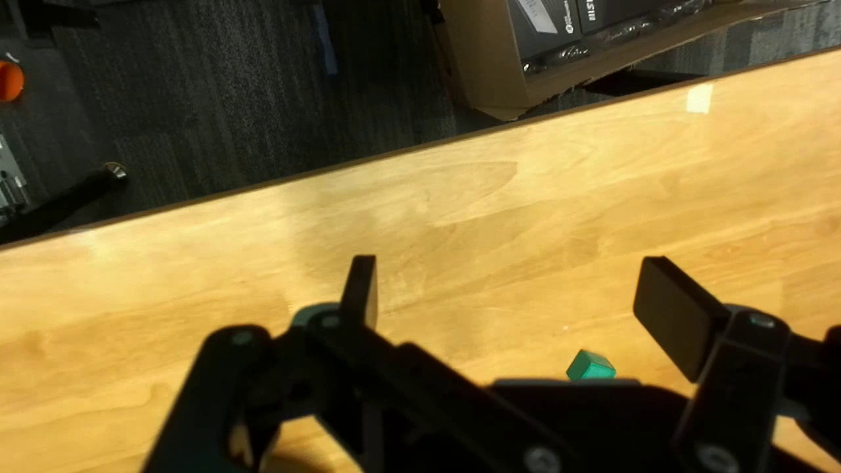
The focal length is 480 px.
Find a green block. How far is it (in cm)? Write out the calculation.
Position in the image: (591, 366)
Opposite edges: (570, 365), (610, 363)
Apparent size = √((610 − 570)² + (365 − 363)²) = 40 px
Real size ≈ 4.1 cm
Depth = focal length × real size ÷ apparent size = 480 × 4.1 ÷ 40 = 49.2 cm
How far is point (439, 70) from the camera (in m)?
1.099
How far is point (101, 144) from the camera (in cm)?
104.3
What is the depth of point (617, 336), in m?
0.519
